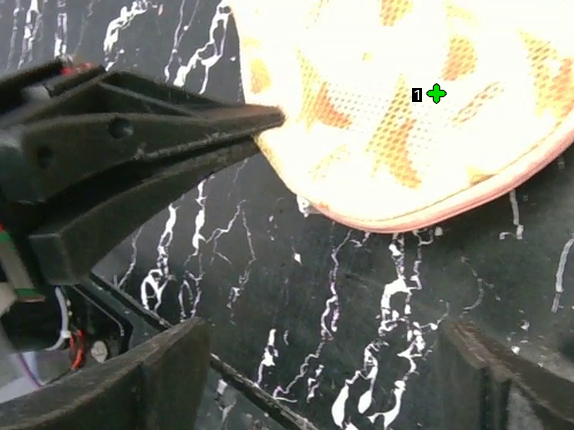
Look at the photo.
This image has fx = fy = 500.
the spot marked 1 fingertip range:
11.1 cm
